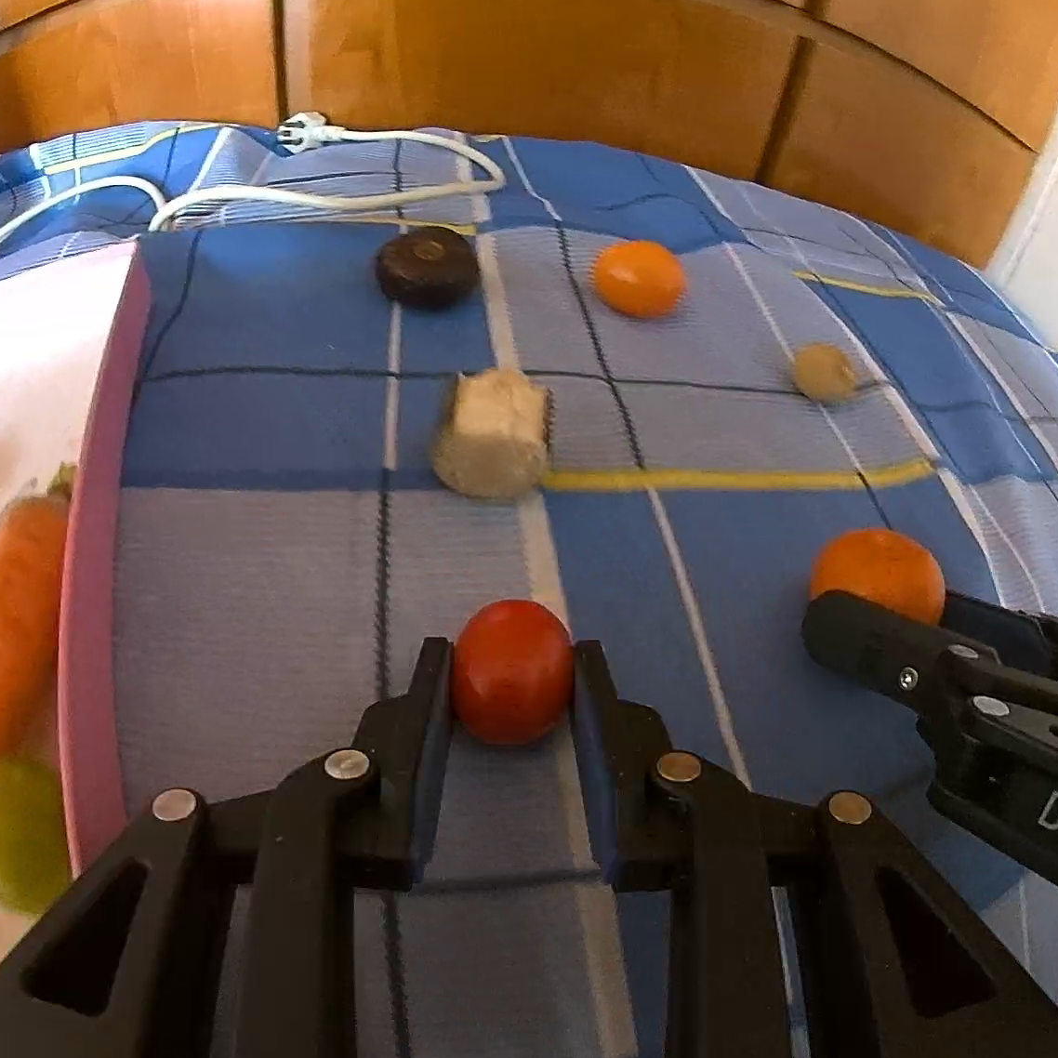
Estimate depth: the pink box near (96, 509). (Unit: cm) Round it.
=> 11 centimetres
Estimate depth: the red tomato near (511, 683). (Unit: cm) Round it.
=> 10 centimetres
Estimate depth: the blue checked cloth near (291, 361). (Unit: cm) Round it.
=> 18 centimetres
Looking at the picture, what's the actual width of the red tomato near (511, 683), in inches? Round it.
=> 1 inch
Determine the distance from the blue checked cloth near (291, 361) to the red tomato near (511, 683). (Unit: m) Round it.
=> 0.14 metres
